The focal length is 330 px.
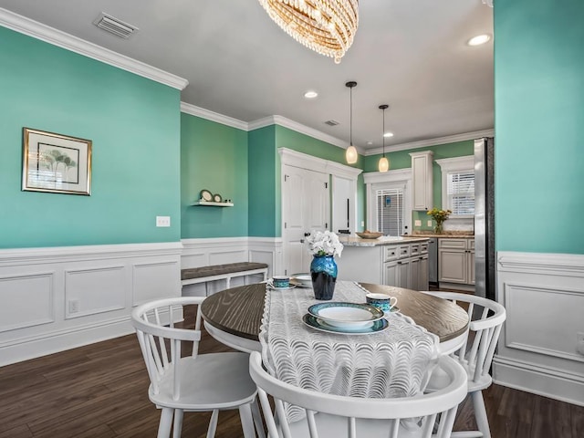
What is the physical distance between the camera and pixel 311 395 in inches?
26.7

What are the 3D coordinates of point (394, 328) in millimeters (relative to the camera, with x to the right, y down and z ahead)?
(359, 384, 1155)

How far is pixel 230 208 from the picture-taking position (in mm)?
5129

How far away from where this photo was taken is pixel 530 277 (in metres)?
2.22

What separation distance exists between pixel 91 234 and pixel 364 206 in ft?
18.5

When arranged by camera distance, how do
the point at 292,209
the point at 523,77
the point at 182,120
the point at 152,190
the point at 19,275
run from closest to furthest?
the point at 523,77 < the point at 19,275 < the point at 152,190 < the point at 182,120 < the point at 292,209

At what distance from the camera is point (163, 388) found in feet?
4.21

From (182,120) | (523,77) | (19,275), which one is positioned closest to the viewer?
(523,77)

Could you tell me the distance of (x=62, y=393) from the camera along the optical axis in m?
2.18

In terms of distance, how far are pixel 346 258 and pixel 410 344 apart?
2983 mm

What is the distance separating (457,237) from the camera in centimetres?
559

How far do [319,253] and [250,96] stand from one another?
331cm

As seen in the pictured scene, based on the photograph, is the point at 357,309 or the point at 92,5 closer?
the point at 357,309

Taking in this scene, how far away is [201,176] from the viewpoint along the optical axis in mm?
4719

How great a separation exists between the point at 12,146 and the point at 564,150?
405 cm

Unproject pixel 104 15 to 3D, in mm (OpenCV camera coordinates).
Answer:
(-1506, -1638, 2656)

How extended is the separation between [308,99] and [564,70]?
282 centimetres

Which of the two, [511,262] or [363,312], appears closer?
[363,312]

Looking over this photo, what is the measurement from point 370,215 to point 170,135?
195 inches

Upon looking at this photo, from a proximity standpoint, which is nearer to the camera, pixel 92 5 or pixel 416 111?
pixel 92 5

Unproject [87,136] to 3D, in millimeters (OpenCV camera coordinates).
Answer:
(-1916, -772, 3094)

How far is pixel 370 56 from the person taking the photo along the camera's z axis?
3.28m

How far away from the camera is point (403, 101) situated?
454 centimetres
